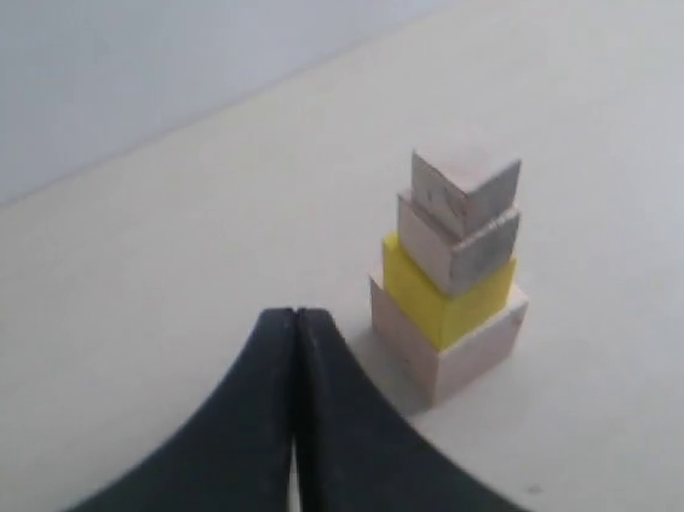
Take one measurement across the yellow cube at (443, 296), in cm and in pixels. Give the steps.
Actual size: about 7.8 cm
Opposite edges: (384, 284), (500, 309)
Size in the image = sqrt((500 - 384)^2 + (309 - 284)^2) = 119 px
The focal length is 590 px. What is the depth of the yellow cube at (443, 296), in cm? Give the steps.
Depth = focal length * actual size / size in the image = 590 * 7.8 / 119 = 38.7 cm
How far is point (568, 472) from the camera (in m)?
0.42
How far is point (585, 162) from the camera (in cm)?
58.6
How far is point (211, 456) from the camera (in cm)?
6.8
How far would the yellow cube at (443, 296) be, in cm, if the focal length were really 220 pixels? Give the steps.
Depth = focal length * actual size / size in the image = 220 * 7.8 / 119 = 14.4 cm
